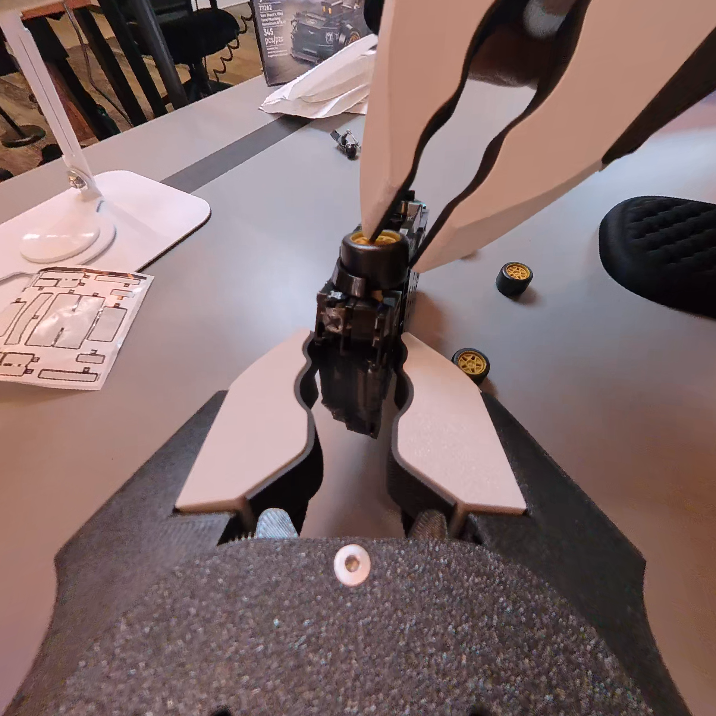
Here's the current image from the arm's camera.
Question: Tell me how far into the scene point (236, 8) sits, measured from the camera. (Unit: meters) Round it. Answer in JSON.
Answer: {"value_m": 3.11}

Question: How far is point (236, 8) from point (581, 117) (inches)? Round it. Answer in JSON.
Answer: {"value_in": 191}

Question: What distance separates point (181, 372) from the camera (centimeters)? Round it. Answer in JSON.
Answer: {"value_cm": 21}

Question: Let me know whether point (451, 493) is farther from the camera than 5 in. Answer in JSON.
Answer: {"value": false}

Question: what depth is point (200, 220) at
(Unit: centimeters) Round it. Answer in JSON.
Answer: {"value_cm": 29}

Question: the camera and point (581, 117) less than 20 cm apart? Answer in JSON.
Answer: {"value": true}

